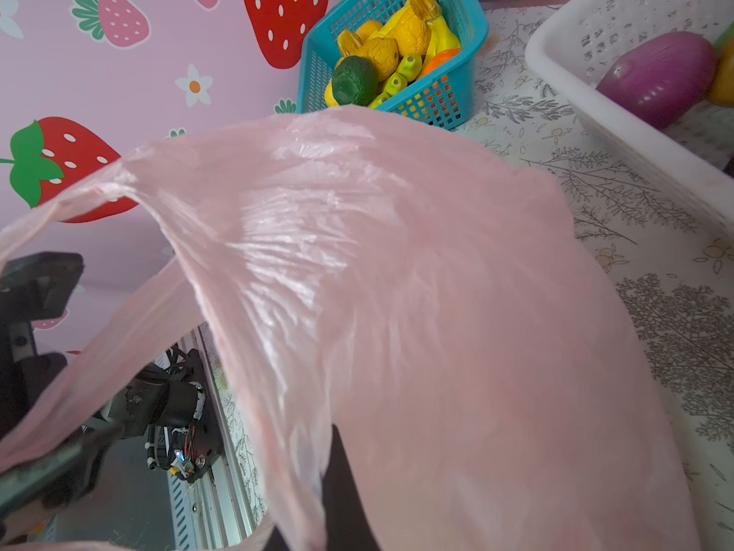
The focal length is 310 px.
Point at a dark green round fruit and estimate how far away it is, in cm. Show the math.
Location: (356, 79)
Edges: (331, 81), (378, 81)
Span in the image = 378 - 331 = 47 px
Real span: about 6.9 cm
Distance = focal length * real span / span in the image = 310 * 6.9 / 47 = 45.5 cm
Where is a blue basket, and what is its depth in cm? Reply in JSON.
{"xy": [435, 100], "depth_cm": 37.2}
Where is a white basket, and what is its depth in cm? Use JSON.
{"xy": [594, 29], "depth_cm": 27.0}
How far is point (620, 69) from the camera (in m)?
0.256
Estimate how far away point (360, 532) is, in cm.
5.8
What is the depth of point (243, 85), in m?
0.596
